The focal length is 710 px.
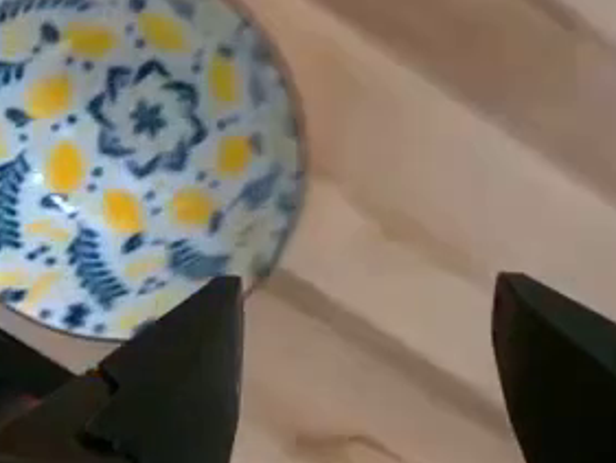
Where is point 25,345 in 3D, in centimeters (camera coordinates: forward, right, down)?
(29.6, -11.7, 4.7)

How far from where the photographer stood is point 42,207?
0.26 m

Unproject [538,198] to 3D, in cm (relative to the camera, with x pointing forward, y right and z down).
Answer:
(24.5, 8.0, -1.2)

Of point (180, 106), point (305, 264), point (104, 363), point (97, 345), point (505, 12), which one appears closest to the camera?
point (104, 363)

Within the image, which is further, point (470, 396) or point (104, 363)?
point (470, 396)

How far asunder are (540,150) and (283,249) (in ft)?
0.32

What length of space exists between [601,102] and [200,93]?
0.443 ft

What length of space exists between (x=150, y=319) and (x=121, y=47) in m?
0.10

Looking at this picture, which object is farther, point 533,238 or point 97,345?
point 97,345

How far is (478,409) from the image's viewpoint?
0.906 feet

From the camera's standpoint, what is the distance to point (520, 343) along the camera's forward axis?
0.09 m

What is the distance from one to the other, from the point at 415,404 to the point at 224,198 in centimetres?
11.0

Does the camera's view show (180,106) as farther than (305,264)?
No

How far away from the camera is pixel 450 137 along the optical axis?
0.24 metres

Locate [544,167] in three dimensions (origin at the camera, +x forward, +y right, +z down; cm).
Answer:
(24.1, 8.1, -2.2)

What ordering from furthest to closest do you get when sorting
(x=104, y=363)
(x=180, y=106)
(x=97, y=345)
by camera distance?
(x=97, y=345) → (x=180, y=106) → (x=104, y=363)

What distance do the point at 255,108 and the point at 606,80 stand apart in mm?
117

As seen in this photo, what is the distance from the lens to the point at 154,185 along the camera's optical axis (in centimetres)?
25.8

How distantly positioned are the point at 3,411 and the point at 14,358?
0.084 ft

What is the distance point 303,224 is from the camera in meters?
0.26

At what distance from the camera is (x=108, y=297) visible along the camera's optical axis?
264 millimetres

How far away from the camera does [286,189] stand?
24.9 centimetres

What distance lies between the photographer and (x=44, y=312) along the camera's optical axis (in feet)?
0.85
